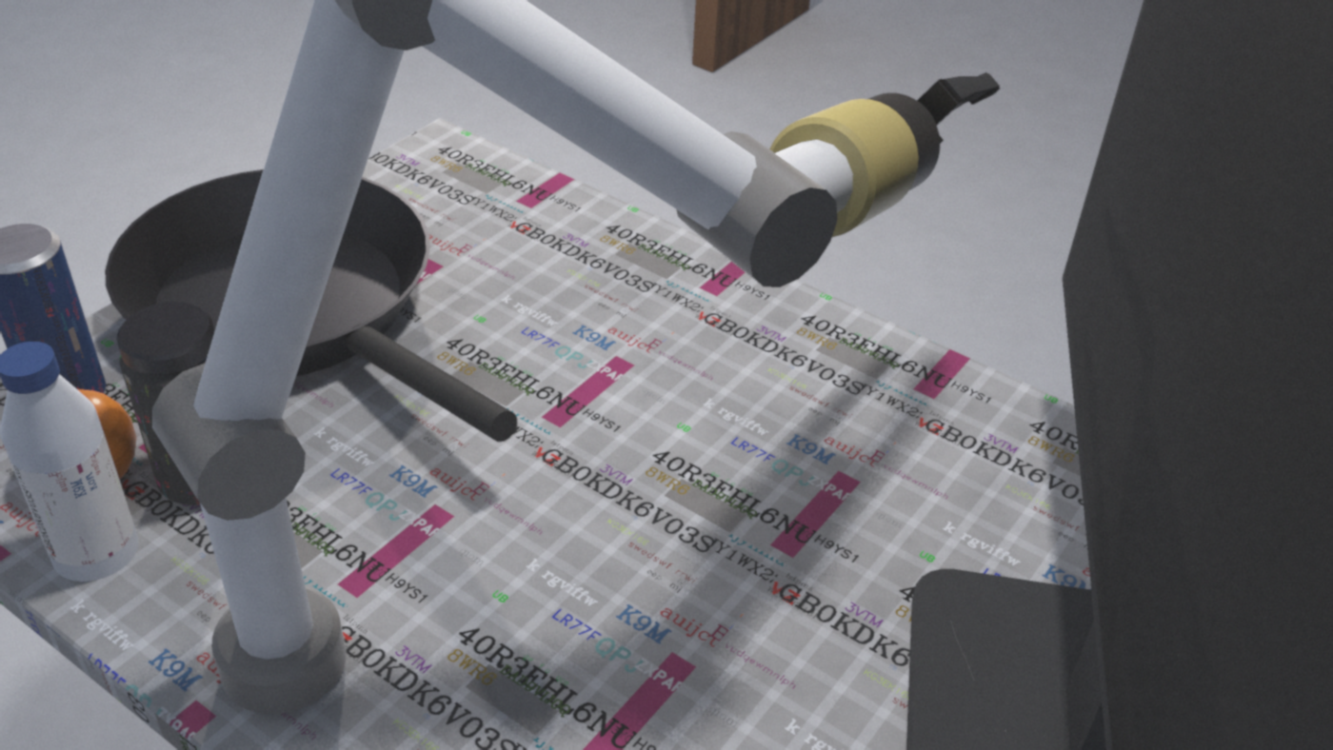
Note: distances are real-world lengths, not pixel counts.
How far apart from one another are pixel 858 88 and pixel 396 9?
87.21 inches

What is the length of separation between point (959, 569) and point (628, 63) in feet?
6.639

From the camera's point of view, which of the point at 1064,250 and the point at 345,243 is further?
the point at 1064,250

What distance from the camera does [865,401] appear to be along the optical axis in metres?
0.977

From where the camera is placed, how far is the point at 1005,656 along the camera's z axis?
795 mm

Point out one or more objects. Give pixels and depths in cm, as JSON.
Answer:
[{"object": "can", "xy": [45, 303], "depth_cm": 86.7}]

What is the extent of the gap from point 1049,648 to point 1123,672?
179mm

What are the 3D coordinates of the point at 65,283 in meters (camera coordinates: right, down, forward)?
(-0.398, -0.061, 0.876)

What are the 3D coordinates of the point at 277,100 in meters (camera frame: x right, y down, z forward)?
(-0.745, -0.526, 2.540)

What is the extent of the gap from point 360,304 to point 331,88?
1.585 feet

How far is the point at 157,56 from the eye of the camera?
2650 mm

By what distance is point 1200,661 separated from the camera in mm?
516

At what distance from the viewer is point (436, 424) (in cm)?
94.1

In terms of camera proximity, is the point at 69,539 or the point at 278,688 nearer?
the point at 278,688

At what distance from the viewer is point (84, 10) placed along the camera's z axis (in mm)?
2784

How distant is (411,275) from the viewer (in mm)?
1030

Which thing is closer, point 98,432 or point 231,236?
point 98,432

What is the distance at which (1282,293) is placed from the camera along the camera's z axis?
48.3cm
